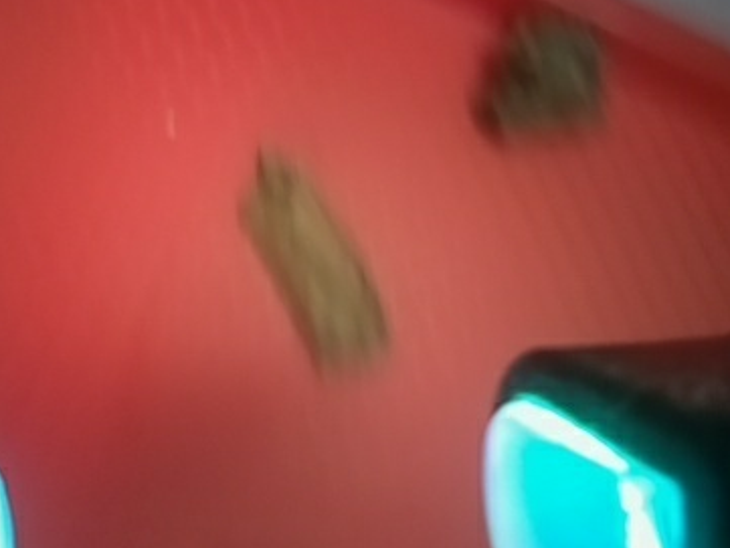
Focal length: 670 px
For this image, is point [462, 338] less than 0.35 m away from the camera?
Yep
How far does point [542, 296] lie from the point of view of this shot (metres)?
0.206 m
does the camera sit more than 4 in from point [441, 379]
Yep
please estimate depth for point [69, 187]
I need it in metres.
0.184 m
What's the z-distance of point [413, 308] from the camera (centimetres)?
20.1 cm
